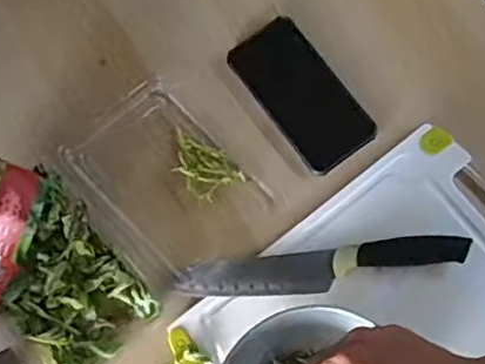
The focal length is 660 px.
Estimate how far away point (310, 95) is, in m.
0.670
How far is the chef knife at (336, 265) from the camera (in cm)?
63.2
